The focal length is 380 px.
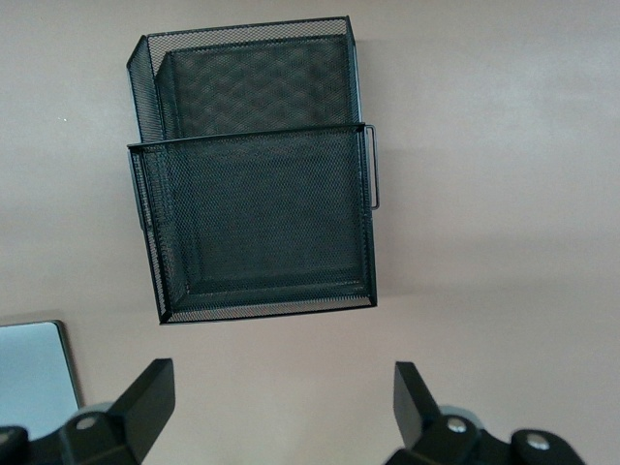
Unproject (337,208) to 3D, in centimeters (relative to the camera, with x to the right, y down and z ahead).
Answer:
(3.6, -3.6, 54.2)

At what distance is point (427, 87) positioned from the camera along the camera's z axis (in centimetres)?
51.7

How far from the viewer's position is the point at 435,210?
0.548m

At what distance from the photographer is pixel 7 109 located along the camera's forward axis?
20.58 inches

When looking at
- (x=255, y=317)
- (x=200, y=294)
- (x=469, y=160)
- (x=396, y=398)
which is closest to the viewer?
(x=396, y=398)

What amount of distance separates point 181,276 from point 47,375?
12.56 inches

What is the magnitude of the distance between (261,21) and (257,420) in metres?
0.604

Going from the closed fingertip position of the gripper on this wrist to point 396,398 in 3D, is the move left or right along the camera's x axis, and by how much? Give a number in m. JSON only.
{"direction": "right", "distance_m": 0.043}

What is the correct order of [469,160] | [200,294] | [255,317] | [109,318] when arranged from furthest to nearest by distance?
[109,318] → [469,160] → [200,294] → [255,317]

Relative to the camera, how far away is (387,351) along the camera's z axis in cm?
58.8

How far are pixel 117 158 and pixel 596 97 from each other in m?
0.681

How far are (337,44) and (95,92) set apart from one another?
34.3 centimetres

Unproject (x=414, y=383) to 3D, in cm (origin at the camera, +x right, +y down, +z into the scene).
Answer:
(3.5, 5.1, 12.9)

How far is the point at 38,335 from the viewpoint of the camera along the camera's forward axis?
1.890 feet

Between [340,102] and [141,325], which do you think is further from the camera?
[141,325]

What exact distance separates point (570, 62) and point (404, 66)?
0.228 metres

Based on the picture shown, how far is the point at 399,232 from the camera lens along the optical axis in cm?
55.4

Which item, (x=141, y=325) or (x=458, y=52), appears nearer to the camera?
(x=458, y=52)

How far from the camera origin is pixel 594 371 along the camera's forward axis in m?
0.593

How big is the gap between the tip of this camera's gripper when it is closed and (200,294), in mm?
362

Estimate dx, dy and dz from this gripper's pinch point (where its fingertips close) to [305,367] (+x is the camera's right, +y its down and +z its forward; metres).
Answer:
(0.000, 0.152, 0.430)

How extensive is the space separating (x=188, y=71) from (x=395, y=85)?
28.6cm

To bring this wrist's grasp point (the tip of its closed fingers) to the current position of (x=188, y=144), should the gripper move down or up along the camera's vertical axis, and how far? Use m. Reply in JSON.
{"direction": "up", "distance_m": 0.155}

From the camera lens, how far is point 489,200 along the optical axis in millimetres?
545

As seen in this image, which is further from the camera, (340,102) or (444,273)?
(444,273)

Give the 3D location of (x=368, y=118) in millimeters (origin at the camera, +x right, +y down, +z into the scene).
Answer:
(79, -162, 525)

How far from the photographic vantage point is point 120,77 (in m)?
0.515
